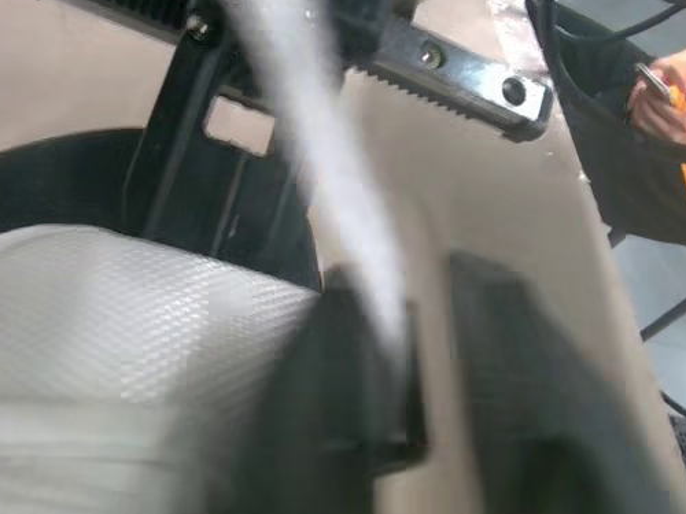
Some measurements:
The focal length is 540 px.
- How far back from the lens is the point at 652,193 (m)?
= 0.821
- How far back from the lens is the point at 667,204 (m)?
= 0.825
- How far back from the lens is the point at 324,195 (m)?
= 0.107
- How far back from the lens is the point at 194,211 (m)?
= 0.098
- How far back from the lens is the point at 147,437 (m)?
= 0.071
